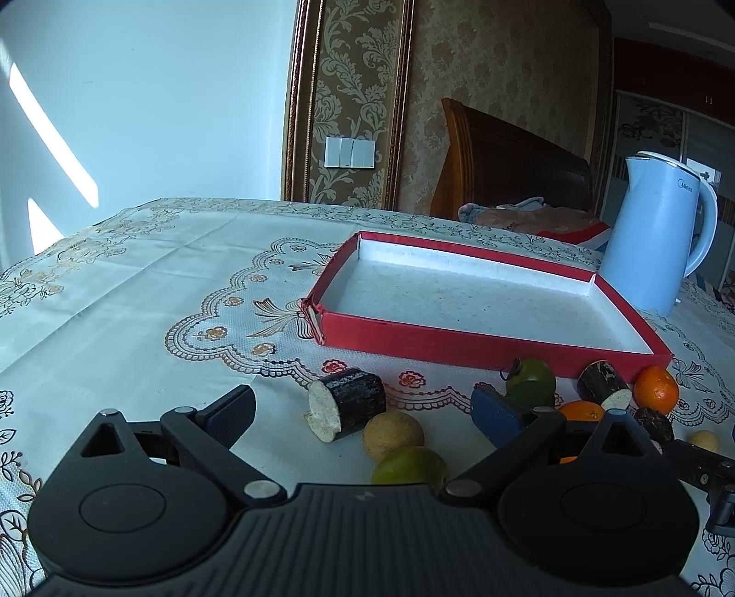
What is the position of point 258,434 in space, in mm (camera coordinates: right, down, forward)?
(-57, 69, 170)

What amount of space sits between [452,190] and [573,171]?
141.4 cm

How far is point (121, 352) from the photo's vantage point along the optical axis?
20.9cm

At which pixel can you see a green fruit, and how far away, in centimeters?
(409, 467), 13.2 centimeters

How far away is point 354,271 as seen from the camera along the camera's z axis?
37.3cm

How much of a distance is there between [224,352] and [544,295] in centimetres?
34.6

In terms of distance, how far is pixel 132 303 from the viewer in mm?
269

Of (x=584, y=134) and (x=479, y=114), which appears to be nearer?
(x=479, y=114)

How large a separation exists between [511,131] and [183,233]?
4.974ft

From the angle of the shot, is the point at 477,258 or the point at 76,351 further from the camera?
the point at 477,258

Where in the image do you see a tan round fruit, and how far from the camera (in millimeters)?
(392, 435), 157 millimeters

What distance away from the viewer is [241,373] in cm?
21.1

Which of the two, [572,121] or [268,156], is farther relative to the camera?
[572,121]

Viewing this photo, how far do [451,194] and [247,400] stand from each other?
1241mm

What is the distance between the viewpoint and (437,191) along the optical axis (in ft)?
4.149

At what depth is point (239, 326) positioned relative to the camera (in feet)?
0.855

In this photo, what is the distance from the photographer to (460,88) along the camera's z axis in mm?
1152

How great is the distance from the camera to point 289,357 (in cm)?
23.3

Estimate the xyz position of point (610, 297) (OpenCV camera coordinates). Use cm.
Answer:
(29.2, -1.0, 33.3)
